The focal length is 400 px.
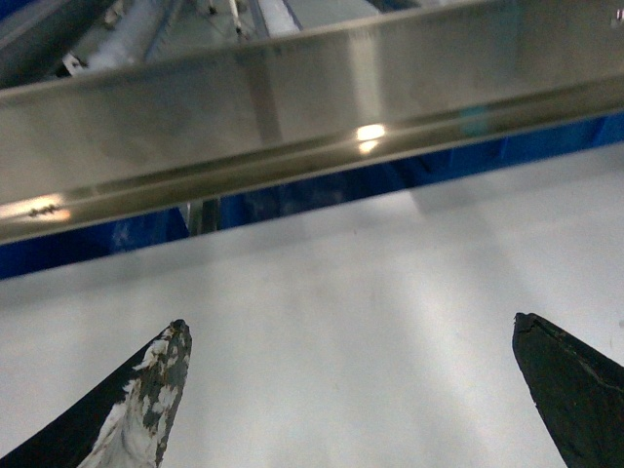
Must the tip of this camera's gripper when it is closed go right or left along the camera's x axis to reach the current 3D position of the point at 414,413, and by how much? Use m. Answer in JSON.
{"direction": "right", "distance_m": 0.052}

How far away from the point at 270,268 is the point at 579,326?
234mm

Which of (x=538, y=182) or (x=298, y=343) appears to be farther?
(x=538, y=182)

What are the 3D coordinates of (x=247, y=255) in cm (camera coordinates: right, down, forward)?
(-6.3, 1.1, 33.7)

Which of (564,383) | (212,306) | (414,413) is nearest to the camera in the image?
(564,383)

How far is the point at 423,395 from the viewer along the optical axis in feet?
0.85

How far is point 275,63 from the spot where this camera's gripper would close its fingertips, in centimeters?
17.6

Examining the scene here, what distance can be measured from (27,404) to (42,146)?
0.18 meters

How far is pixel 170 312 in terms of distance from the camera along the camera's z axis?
311 millimetres

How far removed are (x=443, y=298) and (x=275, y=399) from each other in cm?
14.3

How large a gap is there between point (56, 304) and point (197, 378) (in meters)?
0.15

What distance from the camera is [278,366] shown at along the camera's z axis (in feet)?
0.91

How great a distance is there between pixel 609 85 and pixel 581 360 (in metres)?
0.29

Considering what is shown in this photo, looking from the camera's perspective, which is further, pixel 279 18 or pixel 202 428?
pixel 279 18

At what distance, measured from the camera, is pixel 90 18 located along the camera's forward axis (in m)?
0.42

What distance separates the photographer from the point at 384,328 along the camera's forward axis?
289mm

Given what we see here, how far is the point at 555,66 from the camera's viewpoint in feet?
0.85

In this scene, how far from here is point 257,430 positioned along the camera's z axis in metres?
0.25

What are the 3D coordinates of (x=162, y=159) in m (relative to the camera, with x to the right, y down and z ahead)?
(-0.100, -0.053, 0.248)

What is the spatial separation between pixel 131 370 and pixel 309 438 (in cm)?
20.1

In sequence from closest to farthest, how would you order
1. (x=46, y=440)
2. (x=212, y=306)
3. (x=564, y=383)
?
(x=46, y=440) → (x=564, y=383) → (x=212, y=306)

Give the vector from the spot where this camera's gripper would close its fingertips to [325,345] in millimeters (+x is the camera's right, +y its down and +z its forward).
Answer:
(-6, 51, 184)

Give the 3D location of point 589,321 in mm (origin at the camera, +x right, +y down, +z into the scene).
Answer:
(192, 56, 281)

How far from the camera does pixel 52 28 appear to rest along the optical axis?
37.8cm

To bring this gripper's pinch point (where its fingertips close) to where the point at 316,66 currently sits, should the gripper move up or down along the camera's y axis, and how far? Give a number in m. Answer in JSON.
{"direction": "up", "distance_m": 0.125}

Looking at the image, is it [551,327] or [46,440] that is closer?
[46,440]

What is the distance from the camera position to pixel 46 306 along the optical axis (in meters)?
0.32
